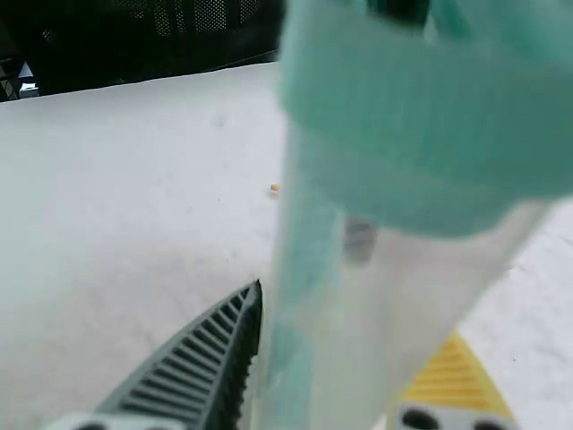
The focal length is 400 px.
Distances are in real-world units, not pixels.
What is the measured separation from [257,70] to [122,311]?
0.319 metres

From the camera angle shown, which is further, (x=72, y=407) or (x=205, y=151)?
(x=205, y=151)

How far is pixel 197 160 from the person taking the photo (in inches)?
13.81

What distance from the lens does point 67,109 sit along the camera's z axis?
15.61 inches

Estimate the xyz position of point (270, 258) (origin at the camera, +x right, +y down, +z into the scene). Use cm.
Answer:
(-1.1, 2.9, 27.9)

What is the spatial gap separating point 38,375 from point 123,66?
473mm

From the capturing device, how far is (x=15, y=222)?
0.968 feet

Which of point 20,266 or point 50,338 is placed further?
point 20,266

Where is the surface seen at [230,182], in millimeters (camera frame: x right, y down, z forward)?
(-46, -28, 333)

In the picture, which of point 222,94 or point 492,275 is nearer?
point 492,275

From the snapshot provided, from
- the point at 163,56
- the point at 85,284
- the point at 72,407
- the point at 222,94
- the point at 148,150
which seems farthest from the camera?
the point at 163,56

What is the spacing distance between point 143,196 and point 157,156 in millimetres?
50

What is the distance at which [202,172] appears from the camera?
13.41 inches

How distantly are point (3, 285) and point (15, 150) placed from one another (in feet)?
0.484

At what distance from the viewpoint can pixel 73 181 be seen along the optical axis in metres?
0.327

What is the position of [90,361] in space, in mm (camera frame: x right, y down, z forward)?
(-109, 81, 227)

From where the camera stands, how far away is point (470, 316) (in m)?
0.255

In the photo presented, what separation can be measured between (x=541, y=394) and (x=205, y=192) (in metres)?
0.258

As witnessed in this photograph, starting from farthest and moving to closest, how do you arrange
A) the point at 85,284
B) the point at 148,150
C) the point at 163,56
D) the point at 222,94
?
the point at 163,56 → the point at 222,94 → the point at 148,150 → the point at 85,284

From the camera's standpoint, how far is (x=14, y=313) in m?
0.245

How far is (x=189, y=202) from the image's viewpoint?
31.6 cm

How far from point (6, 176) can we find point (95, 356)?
190 mm

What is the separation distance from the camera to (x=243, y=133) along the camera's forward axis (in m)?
0.380
